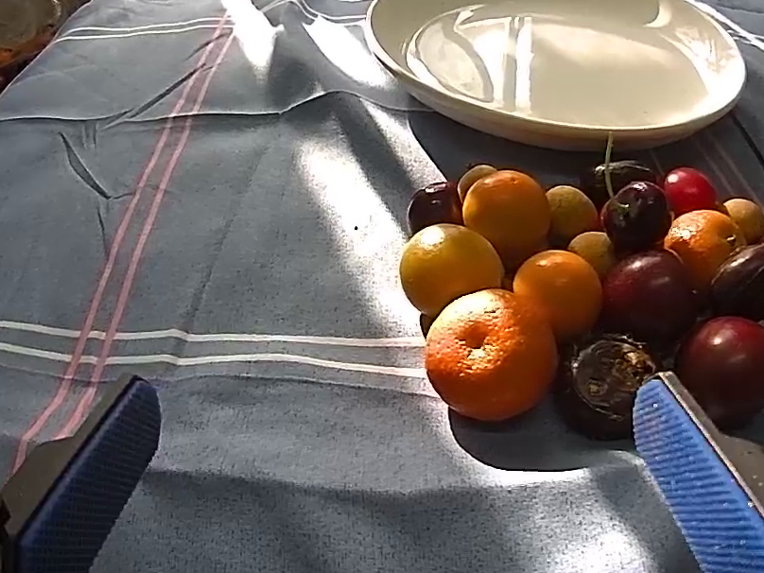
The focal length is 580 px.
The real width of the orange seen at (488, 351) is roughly 1.7 inches.
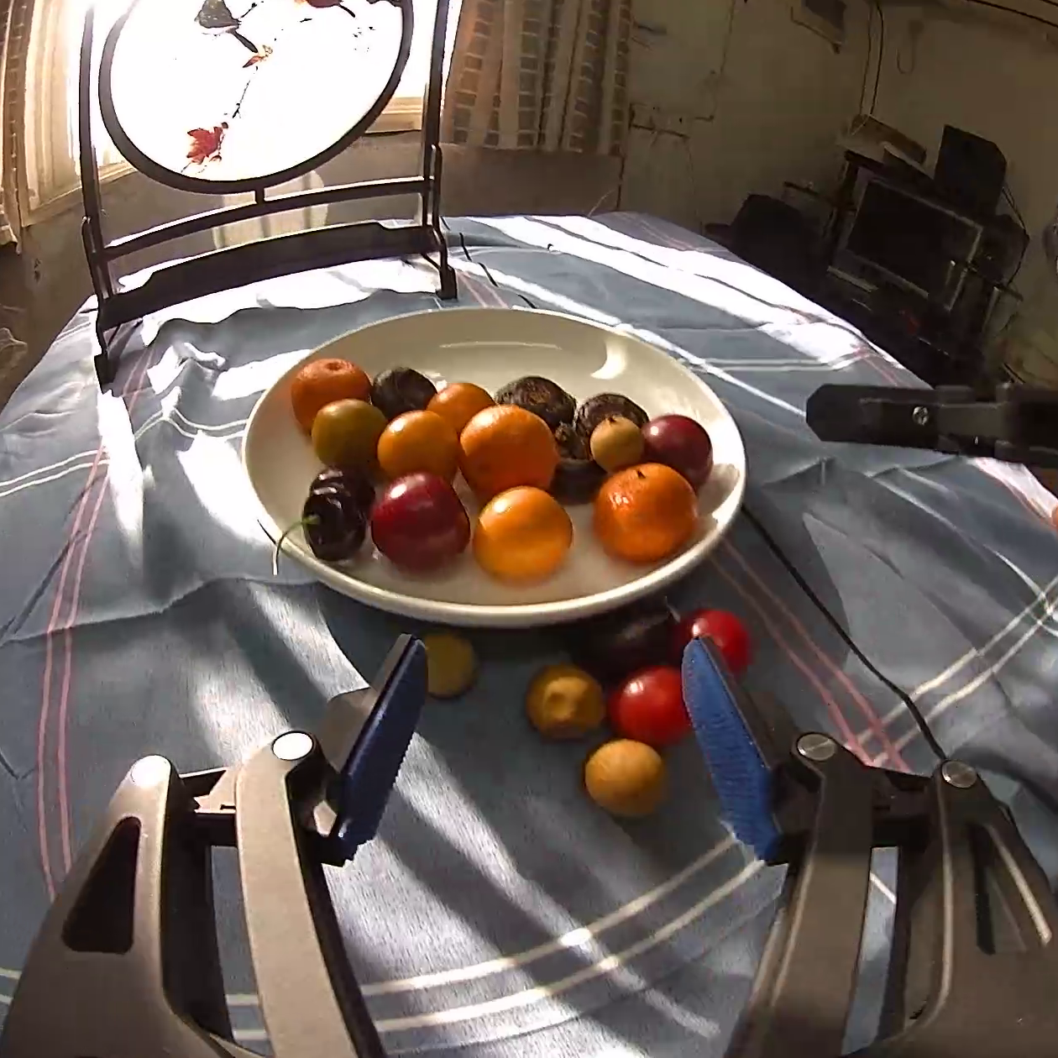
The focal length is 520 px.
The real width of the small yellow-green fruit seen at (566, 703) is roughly 1.0 inches.
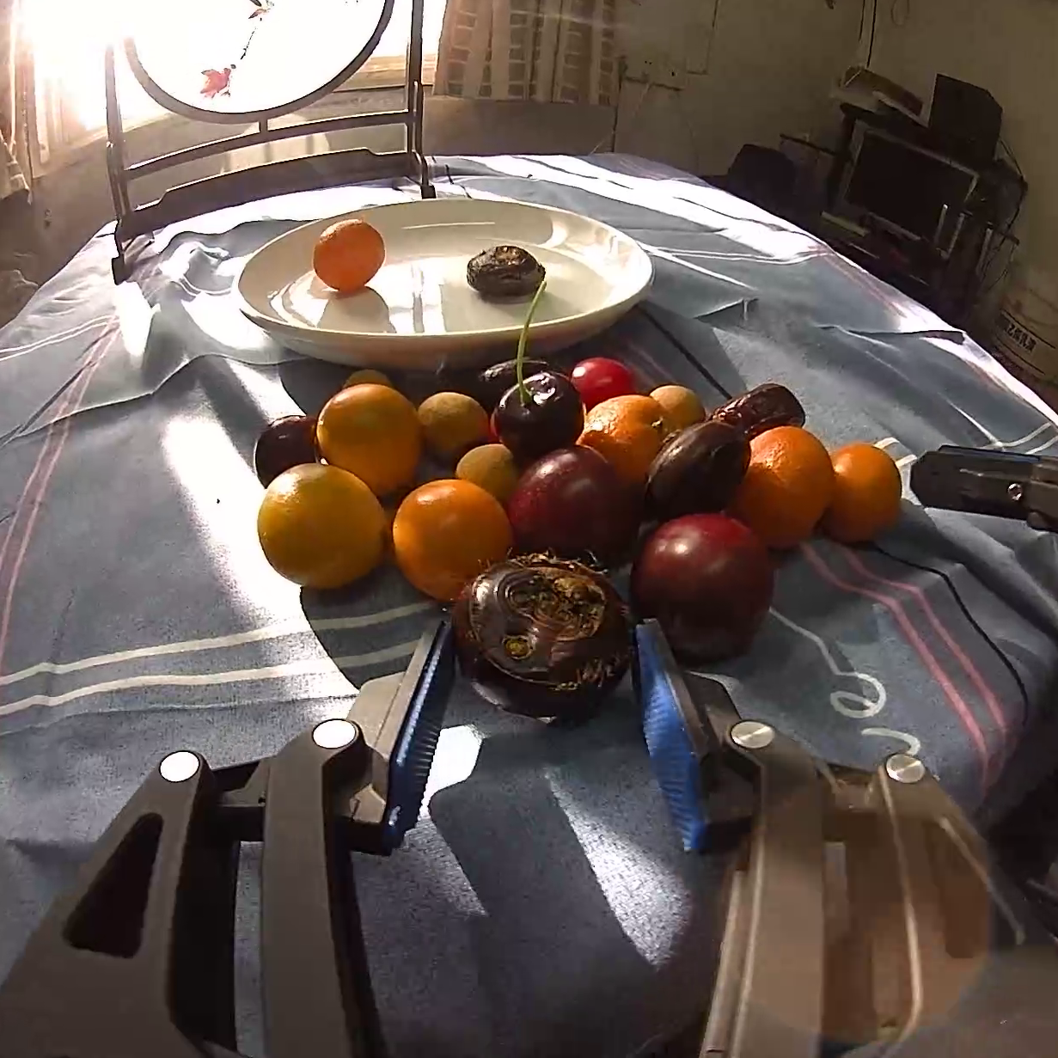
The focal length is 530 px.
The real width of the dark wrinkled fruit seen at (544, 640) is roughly 1.5 inches.
